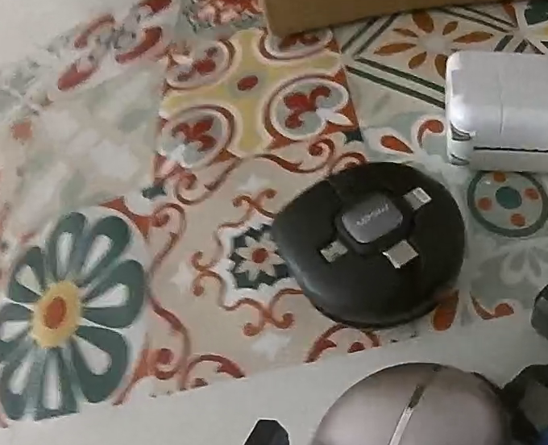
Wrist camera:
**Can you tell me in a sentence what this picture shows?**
A black rounded gadget with metal plugs on top sits on a colorful tile-patterned surface, with a white object and part of a brown object nearby.

**depth of point (437, 336)
Tell me briefly.**
The camera is 142 mm from point (437, 336).

**In terms of distance from the camera, by what margin does point (52, 205) exceed point (515, 307)? Tell me briefly.**
Just about 89 mm.

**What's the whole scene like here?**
Several items rest on a surface printed with ornate floral tiles in red, green, yellow and cream. A dark rounded device lies right of center, with a glossy white object to its upper right and a brown cardboard-like edge at the top. A shiny silvery rounded shape and some dark pieces show along the bottom and right edges.

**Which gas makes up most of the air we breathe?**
Nitrogen

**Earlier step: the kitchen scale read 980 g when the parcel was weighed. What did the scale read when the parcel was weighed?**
980 g

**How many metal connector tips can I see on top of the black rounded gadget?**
Three

**What's the distance from my viewpoint to the white charger cube located at (504, 111)? Tell me briefly.**
Depth: 148 mm.

**Of the two, point (135, 219) and point (517, 176), which is closest to the camera? Tell me briefly.**
Point (517, 176).

